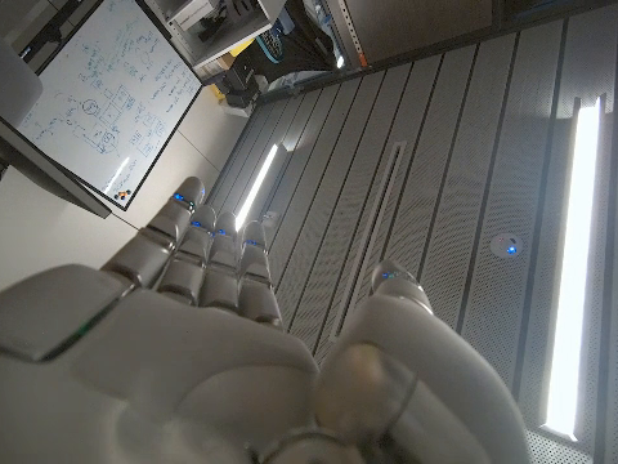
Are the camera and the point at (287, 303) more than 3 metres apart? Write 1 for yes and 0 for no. 0
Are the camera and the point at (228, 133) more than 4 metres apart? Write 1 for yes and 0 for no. 0
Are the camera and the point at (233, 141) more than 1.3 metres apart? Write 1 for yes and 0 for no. 1
